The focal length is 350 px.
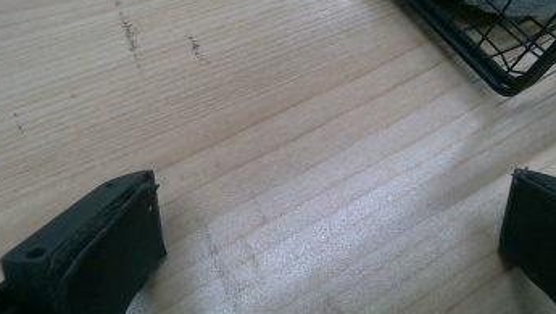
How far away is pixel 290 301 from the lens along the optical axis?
0.294ft

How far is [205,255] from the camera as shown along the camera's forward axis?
9.6 centimetres

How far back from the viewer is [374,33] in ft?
0.44

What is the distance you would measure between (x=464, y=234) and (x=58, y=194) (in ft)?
0.39

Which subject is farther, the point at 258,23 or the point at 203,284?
the point at 258,23

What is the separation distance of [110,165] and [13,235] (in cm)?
3.2

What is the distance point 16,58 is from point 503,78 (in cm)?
17.0

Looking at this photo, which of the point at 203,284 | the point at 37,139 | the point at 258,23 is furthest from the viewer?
the point at 258,23

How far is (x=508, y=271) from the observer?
3.53 inches

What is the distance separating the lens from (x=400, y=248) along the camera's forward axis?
9.4 centimetres

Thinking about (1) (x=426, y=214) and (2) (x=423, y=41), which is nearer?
(1) (x=426, y=214)

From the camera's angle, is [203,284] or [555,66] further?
[555,66]

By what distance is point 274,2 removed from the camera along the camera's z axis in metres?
0.14

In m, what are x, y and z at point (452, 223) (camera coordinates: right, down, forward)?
(0.050, 0.019, 0.097)

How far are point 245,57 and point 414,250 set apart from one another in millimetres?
87

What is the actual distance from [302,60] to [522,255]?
0.09 metres

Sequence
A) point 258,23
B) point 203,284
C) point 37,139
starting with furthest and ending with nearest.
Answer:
1. point 258,23
2. point 37,139
3. point 203,284

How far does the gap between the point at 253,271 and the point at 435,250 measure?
50 millimetres

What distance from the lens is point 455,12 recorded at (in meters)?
0.13

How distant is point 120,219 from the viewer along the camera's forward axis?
68mm

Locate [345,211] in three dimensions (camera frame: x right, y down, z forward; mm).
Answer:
(20, 16, 100)

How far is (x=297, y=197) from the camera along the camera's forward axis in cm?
10.3

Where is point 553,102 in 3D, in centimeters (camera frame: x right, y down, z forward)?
(9.4, -1.9, 11.4)
